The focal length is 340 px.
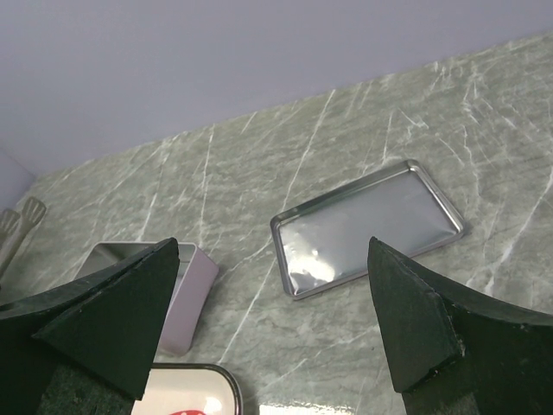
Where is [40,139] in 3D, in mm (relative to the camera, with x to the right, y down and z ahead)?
(-563, -151, 777)

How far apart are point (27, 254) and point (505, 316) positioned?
776 millimetres

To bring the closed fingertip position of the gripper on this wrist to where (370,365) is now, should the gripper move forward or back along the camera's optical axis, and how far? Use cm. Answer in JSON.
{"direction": "forward", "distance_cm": 13.9}

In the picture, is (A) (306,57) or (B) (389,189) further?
(A) (306,57)

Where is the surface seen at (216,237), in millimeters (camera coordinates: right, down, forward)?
(-91, 44, 463)

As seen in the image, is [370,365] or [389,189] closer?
[370,365]

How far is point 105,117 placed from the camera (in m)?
0.702

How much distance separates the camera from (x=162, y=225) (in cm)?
52.7

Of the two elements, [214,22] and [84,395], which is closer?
[84,395]

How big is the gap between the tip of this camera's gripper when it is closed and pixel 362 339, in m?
0.202

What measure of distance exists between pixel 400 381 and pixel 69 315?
0.095 metres

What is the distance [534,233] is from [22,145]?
1.000 m

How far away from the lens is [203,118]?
668 millimetres

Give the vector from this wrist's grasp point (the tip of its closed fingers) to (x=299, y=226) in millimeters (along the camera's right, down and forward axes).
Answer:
(25, 9, 268)

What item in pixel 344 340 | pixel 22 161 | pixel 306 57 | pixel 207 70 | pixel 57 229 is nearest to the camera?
pixel 344 340

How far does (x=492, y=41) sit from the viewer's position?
1.622 feet

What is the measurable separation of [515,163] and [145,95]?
0.613m

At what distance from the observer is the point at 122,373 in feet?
0.322

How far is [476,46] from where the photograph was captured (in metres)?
0.502

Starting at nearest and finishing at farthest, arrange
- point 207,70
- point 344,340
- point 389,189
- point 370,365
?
point 370,365, point 344,340, point 389,189, point 207,70

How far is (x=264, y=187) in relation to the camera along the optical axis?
49.0cm

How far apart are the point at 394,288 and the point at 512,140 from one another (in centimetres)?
36.1

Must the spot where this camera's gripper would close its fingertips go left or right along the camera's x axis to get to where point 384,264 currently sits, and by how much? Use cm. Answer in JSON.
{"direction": "right", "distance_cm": 4.2}

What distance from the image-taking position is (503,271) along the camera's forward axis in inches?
11.58

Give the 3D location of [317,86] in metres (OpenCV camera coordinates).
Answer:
(0.060, -0.206, 0.586)

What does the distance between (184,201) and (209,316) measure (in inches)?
8.56

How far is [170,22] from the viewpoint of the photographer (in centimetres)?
53.8
